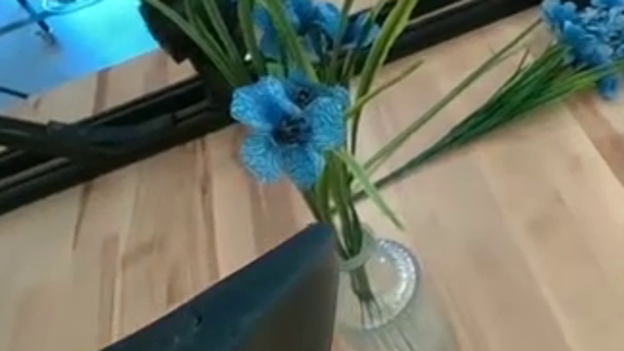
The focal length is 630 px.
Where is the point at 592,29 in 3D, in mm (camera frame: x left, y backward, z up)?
(-228, -472, 119)

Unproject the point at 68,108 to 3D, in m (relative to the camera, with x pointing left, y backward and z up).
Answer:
(0.267, -0.764, 0.076)

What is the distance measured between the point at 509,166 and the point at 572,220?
0.07 meters

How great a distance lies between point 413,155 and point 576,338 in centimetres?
20.9

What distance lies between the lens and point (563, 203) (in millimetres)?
437

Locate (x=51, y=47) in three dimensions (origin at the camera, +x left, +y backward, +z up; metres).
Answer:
(1.069, -2.844, 0.544)

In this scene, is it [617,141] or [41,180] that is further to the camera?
[41,180]

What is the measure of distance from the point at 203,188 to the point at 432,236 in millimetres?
229

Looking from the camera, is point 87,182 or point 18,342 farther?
point 87,182

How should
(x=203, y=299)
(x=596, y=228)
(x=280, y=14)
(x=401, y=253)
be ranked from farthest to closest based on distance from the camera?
(x=596, y=228) → (x=401, y=253) → (x=280, y=14) → (x=203, y=299)

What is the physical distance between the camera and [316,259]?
91 mm

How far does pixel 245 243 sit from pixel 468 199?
0.611ft

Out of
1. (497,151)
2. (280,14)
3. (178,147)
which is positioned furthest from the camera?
(178,147)

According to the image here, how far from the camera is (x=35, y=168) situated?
68.4 cm

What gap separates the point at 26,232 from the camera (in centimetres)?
64.7

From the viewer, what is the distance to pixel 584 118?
47.9cm

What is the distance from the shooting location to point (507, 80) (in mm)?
541

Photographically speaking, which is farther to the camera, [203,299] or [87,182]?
[87,182]

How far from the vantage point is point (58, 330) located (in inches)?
21.57

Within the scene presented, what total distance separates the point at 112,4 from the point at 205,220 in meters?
2.63

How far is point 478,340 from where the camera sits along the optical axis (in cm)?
40.0

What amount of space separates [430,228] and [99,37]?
2.56 metres

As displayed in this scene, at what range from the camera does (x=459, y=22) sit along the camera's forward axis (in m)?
0.60
